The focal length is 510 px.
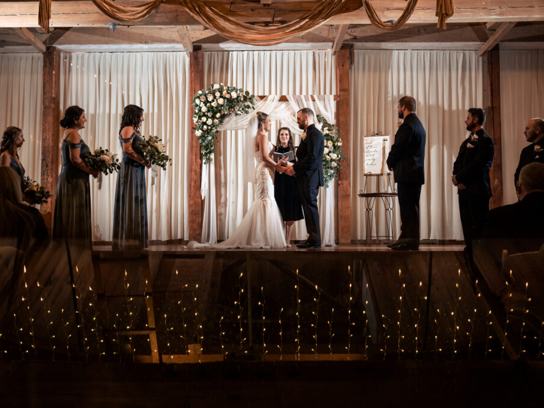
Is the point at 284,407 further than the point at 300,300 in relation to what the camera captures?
No

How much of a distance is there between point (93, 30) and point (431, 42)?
211 inches

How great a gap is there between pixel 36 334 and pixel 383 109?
657cm

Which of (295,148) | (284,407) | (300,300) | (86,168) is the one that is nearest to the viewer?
(284,407)

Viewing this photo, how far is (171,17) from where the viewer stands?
6839mm

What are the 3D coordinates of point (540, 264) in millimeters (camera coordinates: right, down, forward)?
(1574, 357, 3007)

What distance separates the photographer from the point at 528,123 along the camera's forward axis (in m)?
5.53

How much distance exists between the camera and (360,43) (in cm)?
822

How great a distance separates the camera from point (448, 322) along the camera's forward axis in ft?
10.1

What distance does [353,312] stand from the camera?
3234 mm

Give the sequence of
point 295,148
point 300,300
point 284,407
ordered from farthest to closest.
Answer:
point 295,148, point 300,300, point 284,407

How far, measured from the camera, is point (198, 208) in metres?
7.92

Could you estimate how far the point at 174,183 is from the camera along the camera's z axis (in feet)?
27.2

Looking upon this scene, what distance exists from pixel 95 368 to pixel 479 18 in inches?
228

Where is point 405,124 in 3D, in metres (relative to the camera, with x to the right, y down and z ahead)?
(1.41, -0.84, 5.44)

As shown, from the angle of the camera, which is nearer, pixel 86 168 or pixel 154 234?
pixel 86 168

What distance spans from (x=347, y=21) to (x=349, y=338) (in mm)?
4570

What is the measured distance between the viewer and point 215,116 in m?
7.69

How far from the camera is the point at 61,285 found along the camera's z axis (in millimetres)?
3337

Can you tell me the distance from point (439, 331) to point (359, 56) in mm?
6190

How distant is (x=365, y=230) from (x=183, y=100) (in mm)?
3619

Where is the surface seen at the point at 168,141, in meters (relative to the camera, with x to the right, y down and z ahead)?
(-1.67, -1.01, 8.31)

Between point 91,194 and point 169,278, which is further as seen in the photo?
point 91,194
